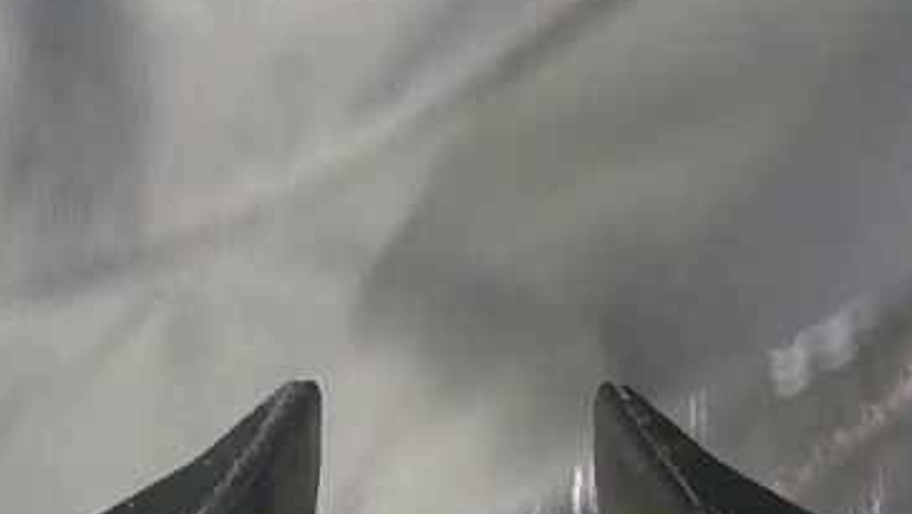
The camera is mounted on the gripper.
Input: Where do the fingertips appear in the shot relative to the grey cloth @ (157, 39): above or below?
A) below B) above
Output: A
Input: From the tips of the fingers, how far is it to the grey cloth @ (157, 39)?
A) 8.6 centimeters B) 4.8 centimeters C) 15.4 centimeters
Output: A
